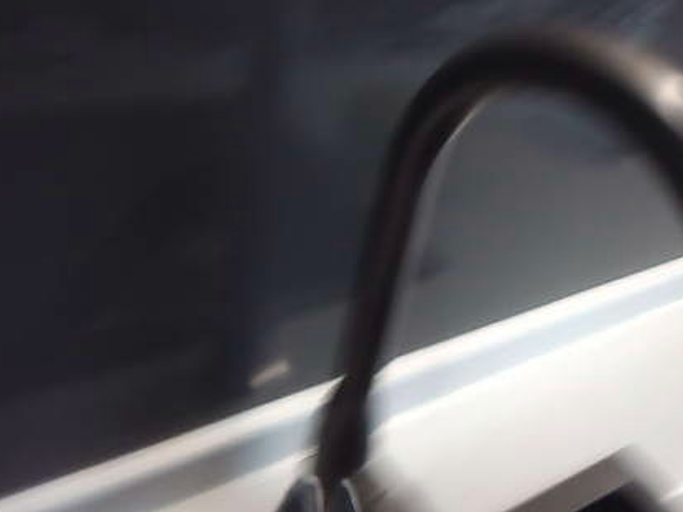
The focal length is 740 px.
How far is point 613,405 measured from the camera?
63.2 cm

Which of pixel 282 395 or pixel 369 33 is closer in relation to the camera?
pixel 369 33

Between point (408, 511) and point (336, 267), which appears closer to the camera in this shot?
point (408, 511)

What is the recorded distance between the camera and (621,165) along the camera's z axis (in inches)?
23.06

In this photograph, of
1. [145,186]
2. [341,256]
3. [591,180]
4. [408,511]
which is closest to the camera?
[145,186]

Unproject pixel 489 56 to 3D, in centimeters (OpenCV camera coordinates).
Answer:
(5.1, -6.9, 25.4)

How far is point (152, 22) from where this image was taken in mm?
321

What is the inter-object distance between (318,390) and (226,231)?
17.5cm

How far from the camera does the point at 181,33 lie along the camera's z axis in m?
0.330

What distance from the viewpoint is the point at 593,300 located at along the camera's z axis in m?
0.664

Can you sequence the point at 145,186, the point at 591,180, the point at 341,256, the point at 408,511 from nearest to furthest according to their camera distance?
the point at 145,186 < the point at 408,511 < the point at 341,256 < the point at 591,180

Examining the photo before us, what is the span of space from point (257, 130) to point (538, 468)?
1.152 feet

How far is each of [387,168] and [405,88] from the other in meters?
0.106

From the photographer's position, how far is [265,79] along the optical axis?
0.366 meters

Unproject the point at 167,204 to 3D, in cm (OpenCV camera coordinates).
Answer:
(-8.8, -2.6, 38.7)

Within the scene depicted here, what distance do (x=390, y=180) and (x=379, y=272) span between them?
49 mm

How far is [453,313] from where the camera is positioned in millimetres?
587

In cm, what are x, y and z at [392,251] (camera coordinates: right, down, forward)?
(2.3, -0.2, 33.9)

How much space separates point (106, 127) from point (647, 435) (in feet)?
1.618

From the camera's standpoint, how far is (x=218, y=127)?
37.1 centimetres

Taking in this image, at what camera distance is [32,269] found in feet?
1.226

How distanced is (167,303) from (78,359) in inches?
2.16

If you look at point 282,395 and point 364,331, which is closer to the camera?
point 364,331
